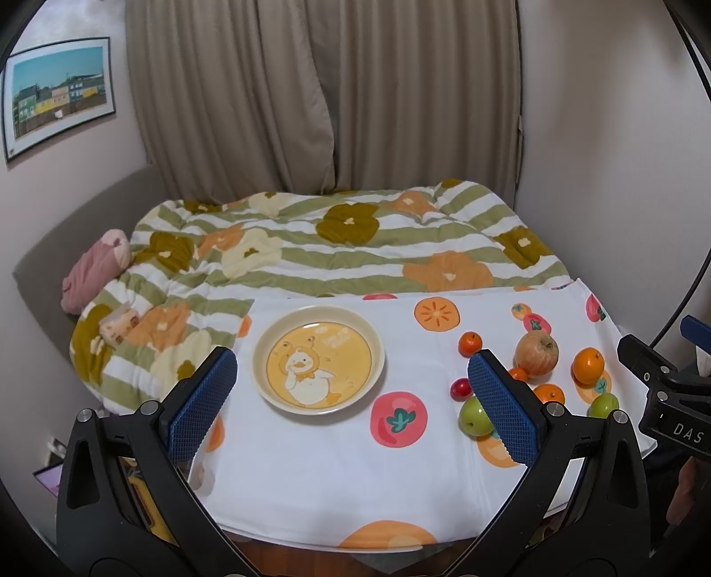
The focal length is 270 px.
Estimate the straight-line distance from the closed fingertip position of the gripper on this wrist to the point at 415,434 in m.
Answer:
0.250

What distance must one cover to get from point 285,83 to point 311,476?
1.348 metres

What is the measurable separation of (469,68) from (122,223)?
1.867m

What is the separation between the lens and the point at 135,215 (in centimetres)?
103.0

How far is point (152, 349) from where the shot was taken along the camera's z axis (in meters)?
0.617

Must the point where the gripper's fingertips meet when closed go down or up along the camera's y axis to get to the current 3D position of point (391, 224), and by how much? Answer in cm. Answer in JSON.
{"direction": "up", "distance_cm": 20.9}

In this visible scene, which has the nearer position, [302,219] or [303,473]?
[303,473]

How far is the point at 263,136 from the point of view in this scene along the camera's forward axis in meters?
1.227

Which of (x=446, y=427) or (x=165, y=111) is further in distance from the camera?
(x=165, y=111)

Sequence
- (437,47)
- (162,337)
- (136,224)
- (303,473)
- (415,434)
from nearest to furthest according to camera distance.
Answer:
(303,473)
(415,434)
(162,337)
(437,47)
(136,224)

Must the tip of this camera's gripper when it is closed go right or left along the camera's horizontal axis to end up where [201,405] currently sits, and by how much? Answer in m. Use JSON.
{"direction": "left", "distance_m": 0.052}

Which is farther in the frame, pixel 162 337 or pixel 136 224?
pixel 136 224

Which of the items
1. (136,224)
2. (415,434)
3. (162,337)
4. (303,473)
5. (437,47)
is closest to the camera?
(303,473)

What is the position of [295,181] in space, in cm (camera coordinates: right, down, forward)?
(-29.3, -45.7, 131.5)

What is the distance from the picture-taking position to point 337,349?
1.352 ft

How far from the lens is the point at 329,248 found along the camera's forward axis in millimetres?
985

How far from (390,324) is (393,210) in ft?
2.258

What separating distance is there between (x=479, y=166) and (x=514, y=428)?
1.559 metres

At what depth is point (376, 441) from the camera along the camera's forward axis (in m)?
0.294

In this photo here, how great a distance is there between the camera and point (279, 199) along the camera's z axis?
50.33 inches

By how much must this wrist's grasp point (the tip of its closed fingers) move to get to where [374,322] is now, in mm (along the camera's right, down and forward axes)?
(36, 52, 329)

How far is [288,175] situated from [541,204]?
1.299m

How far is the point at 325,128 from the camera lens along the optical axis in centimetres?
107.8

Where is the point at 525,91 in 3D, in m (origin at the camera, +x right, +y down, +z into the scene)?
(0.899, -0.942, 0.981)

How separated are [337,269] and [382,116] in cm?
82.6

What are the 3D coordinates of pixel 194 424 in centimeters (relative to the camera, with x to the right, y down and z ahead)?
(-5.3, 5.1, 6.9)

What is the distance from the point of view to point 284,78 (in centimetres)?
98.1
